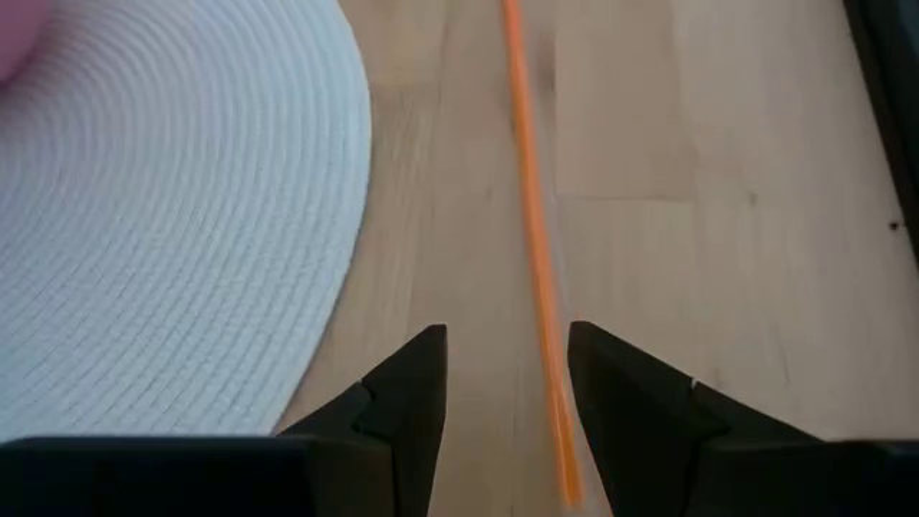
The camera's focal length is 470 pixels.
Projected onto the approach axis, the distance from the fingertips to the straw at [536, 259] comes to 55 mm.
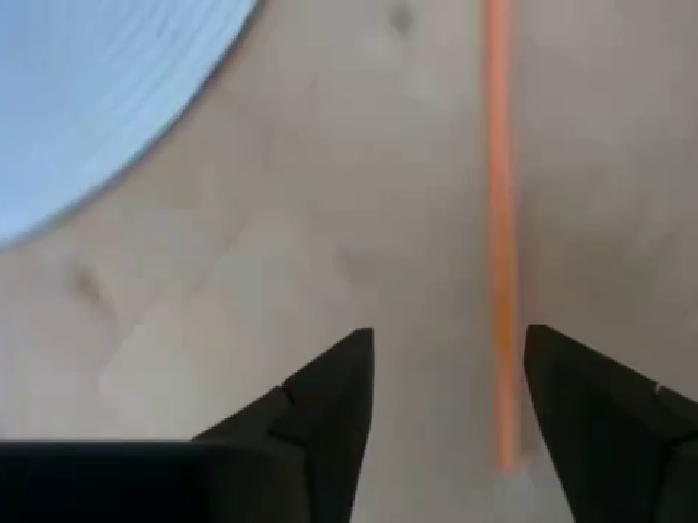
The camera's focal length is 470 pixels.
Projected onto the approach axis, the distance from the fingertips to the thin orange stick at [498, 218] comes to 20 mm.
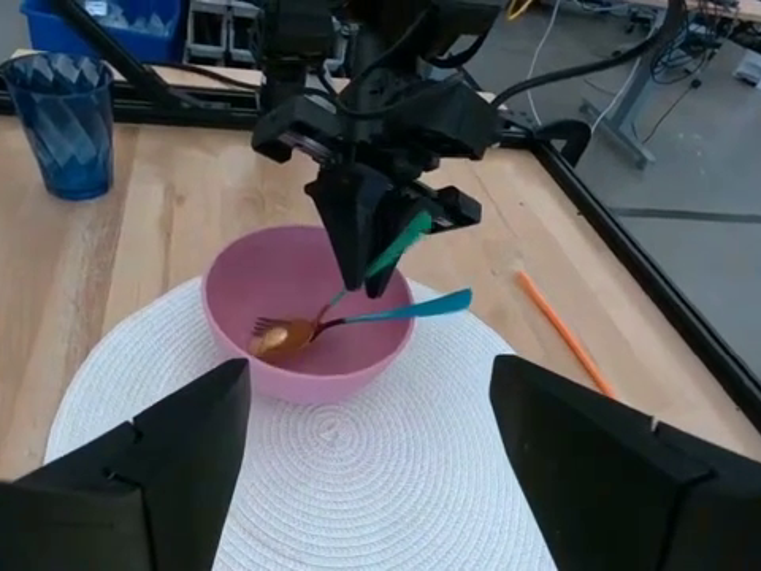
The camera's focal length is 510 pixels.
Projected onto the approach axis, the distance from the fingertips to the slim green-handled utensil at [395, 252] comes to 231 mm.
